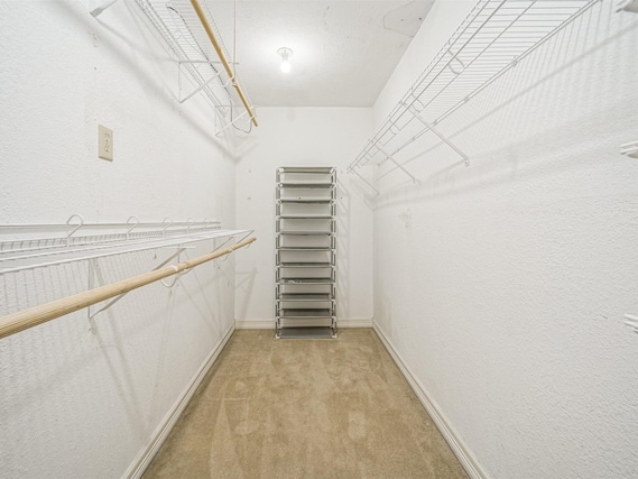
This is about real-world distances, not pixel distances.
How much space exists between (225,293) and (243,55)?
1972mm

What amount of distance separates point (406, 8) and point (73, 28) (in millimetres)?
1591

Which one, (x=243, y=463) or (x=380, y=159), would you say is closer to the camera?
(x=243, y=463)

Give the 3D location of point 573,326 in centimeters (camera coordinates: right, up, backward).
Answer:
(68, -23, -76)

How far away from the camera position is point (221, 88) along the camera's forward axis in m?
2.27

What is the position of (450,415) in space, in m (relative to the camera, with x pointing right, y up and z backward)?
(0.64, -0.87, -1.38)

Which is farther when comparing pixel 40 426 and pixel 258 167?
pixel 258 167

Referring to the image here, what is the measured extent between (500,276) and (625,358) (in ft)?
1.33

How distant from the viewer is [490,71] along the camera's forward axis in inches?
43.4

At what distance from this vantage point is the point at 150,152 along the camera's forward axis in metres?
1.19

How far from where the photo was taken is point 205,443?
1314mm

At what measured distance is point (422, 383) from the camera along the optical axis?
1.70 metres

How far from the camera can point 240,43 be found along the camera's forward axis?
1822 mm

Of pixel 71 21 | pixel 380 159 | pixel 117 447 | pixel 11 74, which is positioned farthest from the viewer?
pixel 380 159

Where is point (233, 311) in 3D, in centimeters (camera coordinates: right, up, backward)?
(-91, -76, -282)

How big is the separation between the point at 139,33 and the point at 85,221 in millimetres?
867

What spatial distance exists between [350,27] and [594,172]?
1.60 m

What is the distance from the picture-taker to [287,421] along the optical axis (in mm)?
1498

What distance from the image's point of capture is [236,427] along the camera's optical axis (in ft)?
4.68

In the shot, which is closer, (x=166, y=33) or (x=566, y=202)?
(x=566, y=202)

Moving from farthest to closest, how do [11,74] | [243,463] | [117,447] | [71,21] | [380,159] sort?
[380,159]
[243,463]
[117,447]
[71,21]
[11,74]

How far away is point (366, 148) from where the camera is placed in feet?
6.72

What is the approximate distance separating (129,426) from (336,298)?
213 centimetres
